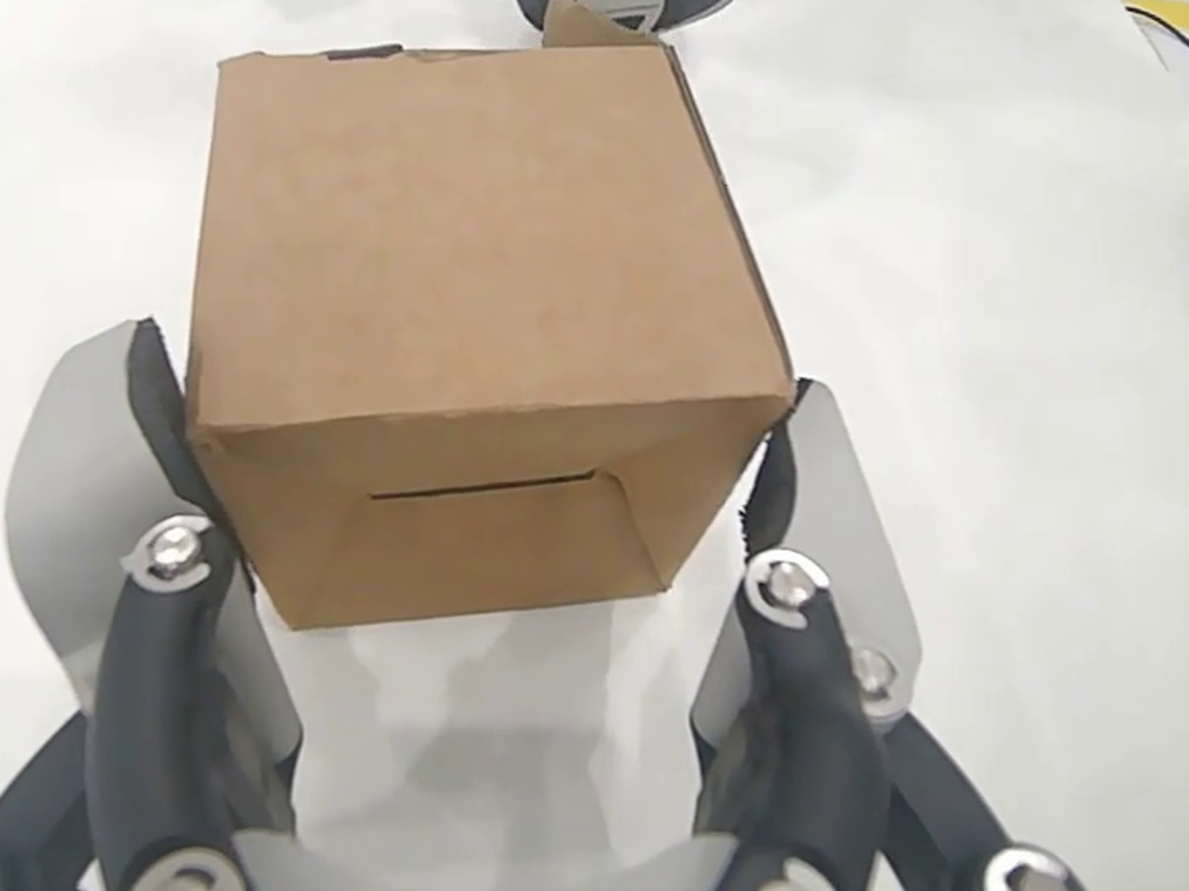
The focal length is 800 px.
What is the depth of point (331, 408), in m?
0.100
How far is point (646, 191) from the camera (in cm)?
12.2
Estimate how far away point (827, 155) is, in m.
0.259
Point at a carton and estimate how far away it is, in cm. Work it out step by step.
Pixel: (473, 208)
Endpoints: (191, 343), (778, 325)
Size in the image = sqrt((778 - 191)^2 + (343 - 325)^2) = 587 px
Actual size: about 8.0 cm
Depth = focal length * actual size / size in the image = 800 * 8.0 / 587 = 10.9 cm
